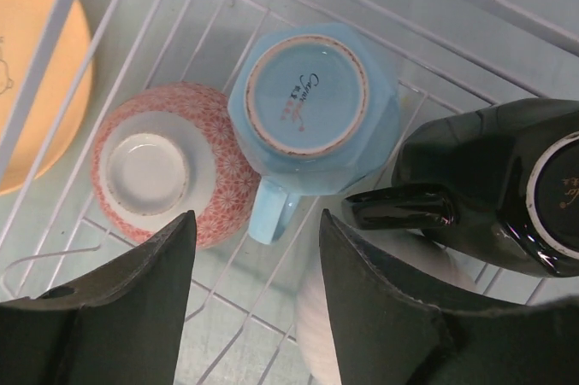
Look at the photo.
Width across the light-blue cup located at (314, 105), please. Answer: 6.8 centimetres
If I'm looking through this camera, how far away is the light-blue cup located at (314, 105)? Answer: 14.0 centimetres
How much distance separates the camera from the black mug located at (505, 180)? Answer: 13.8 centimetres
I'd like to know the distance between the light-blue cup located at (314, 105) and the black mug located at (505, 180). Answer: 7.8 centimetres
